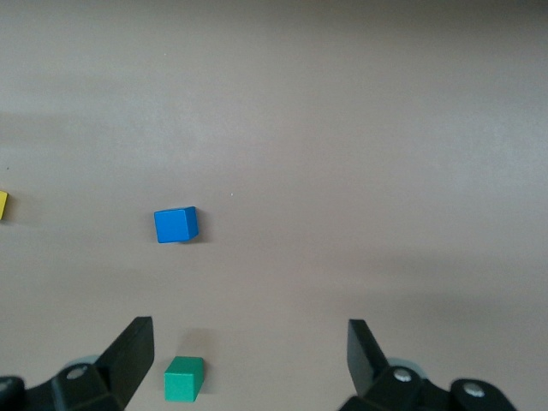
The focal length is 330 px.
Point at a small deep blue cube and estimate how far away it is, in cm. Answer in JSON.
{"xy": [175, 223], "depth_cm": 49.9}
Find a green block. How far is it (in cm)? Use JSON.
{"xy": [183, 376], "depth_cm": 52.6}
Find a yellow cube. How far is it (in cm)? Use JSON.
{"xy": [2, 194], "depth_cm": 55.8}
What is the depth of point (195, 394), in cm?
53.3
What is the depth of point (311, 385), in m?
0.563
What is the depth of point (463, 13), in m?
0.498
